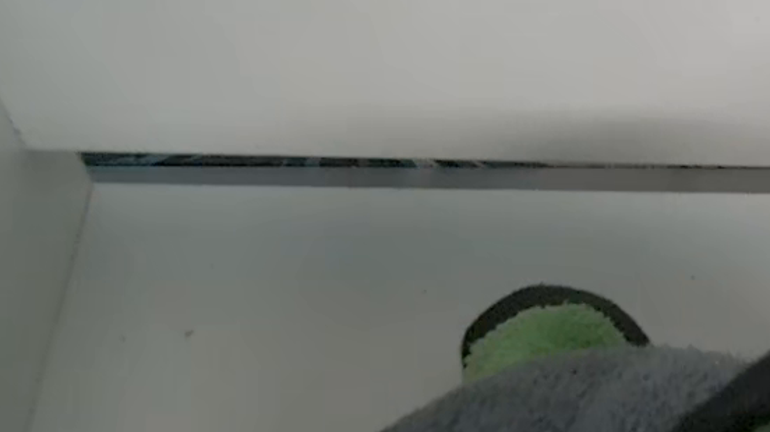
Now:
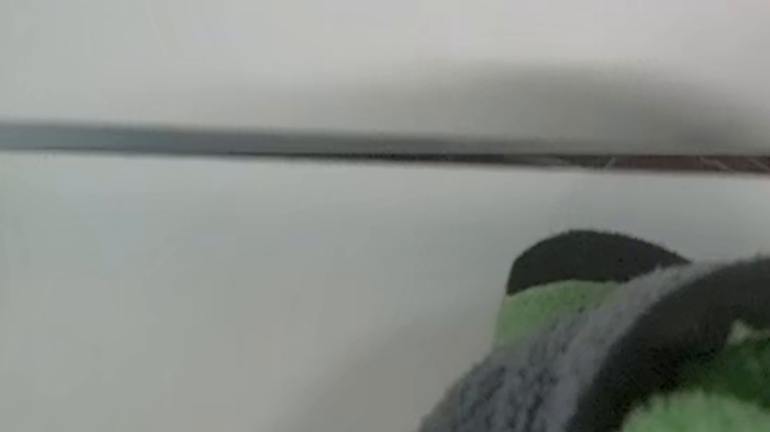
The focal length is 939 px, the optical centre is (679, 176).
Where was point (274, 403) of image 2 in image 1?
[402, 358]
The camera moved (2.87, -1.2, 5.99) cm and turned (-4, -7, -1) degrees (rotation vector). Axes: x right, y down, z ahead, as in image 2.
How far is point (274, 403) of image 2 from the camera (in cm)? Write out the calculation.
Match in image 1: (402, 358)
Lens distortion: small, but non-square pixels can throw off triangulation
Estimated depth ≈ 14.6 cm
